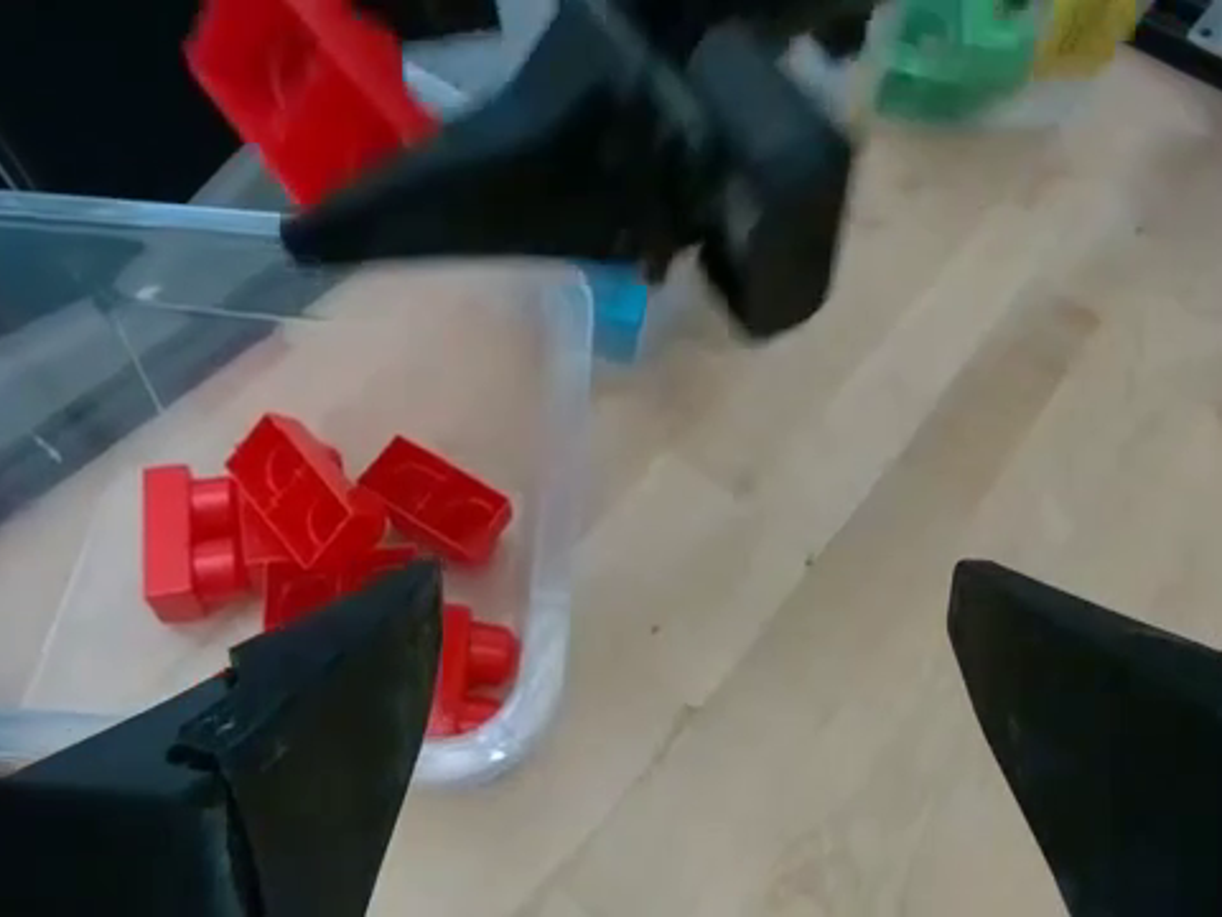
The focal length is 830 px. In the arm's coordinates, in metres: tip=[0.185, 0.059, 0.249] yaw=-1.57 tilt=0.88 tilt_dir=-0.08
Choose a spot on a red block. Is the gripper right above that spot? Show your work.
Red block: at (309, 92)
Going straight down, the gripper lands at: (573, 837)
Error right in the image ≈ -0.077 m
Error up in the image ≈ 0.126 m
Image right, in the arm's axes = (cos(yaw), sin(yaw)) = (cos(-1.57), sin(-1.57)) = (0.001, -1.000)
Image up, in the arm's axes = (-sin(yaw), cos(yaw)) = (1.000, 0.001)
Move = error right × image right + error up × image up = -0.077 × (0.001, -1.000) + 0.126 × (1.000, 0.001) = (0.126, 0.077) m
Target = tip + move = (0.185, 0.059) + (0.126, 0.077) = (0.311, 0.136) m
Distance to move = √(0.126² + 0.077²) = 0.148 m
Lined up (within 0.02 m)? 0.148 ≥ 0.02, so no
